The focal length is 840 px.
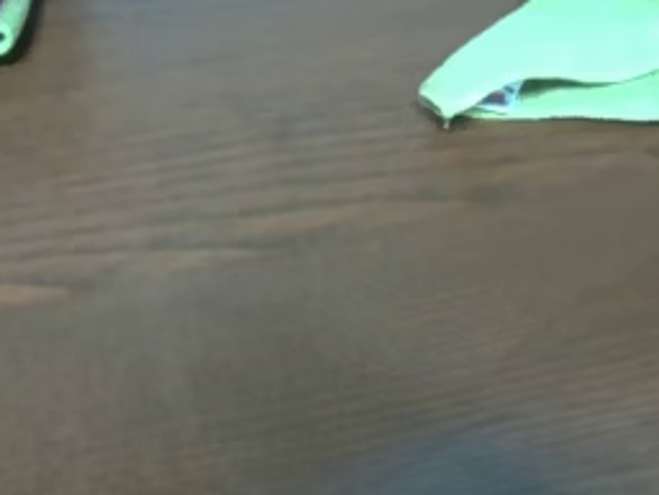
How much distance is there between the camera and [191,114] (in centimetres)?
39.5

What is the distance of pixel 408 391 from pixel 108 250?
137 mm

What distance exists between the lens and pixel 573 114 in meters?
0.368

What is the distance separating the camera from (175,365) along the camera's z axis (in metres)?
0.289

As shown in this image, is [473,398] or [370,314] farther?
[370,314]

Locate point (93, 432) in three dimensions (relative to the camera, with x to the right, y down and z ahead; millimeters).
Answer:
(-77, 60, 272)

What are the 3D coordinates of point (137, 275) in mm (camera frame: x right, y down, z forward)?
(-74, 11, 322)

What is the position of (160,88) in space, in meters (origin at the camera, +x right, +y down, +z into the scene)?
(-0.084, -0.079, 0.413)

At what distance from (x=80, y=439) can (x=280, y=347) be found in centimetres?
7.3

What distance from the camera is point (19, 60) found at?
0.444 metres

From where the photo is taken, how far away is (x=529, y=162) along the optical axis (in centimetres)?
35.1

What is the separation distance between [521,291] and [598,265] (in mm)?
32

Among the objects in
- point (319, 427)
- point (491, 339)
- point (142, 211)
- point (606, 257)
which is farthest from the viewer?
point (142, 211)

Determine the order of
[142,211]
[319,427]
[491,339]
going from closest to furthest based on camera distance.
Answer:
[319,427] → [491,339] → [142,211]

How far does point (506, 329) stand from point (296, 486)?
91 millimetres

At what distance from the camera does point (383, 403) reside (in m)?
0.271

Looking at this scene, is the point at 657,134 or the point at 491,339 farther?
the point at 657,134

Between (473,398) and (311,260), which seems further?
(311,260)

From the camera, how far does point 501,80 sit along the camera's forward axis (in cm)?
37.1

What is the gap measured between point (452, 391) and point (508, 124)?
14.7 centimetres

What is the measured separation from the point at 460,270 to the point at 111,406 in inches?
5.26

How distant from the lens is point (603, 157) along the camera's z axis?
350 mm

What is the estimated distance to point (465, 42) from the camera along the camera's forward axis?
0.422 meters
